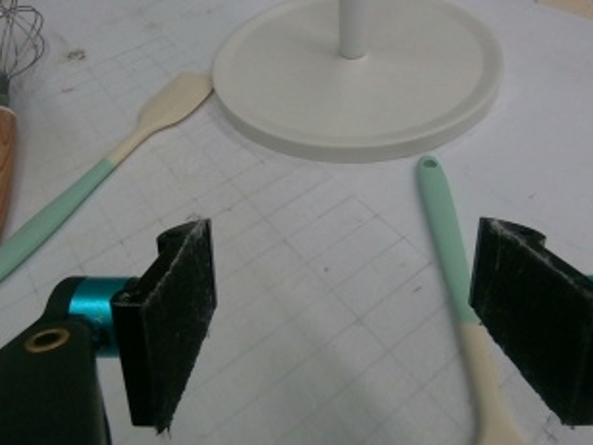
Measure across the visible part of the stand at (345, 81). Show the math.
True span ≈ 19.1 cm
Opposite edges: (214, 81), (499, 81)
Span in pixels = 499 - 214 = 285 px
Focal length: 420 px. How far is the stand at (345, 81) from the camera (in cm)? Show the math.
Depth = focal length · true span / span in pixels = 420 · 19.1 / 285 = 28.1 cm
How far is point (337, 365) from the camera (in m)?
0.176
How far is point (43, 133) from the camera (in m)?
0.298
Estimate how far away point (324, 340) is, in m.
0.183
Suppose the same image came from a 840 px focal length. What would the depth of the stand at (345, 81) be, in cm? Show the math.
Depth = focal length · true span / span in pixels = 840 · 19.1 / 285 = 56.3 cm
